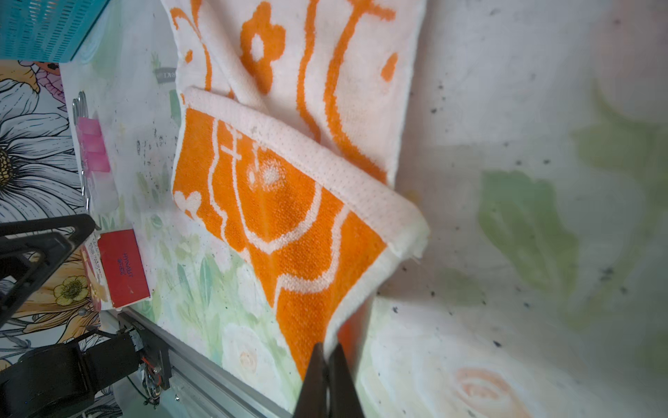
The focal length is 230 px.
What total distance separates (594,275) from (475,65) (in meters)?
0.088

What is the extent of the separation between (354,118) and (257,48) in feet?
0.301

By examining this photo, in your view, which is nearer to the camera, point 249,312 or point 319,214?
point 319,214

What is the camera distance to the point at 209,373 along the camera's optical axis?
11.08 inches

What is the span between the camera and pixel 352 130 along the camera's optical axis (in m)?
0.123

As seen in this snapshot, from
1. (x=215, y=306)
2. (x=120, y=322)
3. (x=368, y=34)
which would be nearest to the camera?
(x=368, y=34)

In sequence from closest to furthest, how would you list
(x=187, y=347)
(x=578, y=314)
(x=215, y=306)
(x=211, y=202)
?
(x=578, y=314) → (x=211, y=202) → (x=215, y=306) → (x=187, y=347)

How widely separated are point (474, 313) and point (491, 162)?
0.213 feet

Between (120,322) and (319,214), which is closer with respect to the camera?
(319,214)

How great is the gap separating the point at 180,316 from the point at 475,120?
360 millimetres

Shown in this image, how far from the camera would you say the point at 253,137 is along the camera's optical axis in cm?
15.0

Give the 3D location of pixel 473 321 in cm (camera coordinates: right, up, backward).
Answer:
(6.9, -4.5, -11.1)

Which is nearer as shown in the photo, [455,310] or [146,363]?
[455,310]

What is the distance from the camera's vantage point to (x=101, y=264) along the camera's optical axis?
1.102 ft

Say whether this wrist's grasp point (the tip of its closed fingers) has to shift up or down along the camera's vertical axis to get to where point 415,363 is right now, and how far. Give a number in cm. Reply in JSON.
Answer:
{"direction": "down", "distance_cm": 2.4}

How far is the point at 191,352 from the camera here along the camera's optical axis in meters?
0.301

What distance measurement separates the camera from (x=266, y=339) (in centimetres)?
20.5

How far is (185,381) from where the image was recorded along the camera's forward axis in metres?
0.325

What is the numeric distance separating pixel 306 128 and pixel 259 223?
64mm

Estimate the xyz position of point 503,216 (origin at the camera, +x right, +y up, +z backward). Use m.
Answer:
(0.075, 0.002, -0.099)

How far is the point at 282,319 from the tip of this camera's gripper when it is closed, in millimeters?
46

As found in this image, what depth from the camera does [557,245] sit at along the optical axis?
91 millimetres

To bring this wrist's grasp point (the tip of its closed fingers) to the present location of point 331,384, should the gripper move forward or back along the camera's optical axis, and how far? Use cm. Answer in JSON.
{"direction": "back", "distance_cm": 2.4}

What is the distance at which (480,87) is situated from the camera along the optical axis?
0.320ft

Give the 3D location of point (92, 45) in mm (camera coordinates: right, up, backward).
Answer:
(-354, 248, -353)

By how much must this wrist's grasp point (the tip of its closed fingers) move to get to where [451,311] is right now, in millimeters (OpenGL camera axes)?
(63, 9, -22)
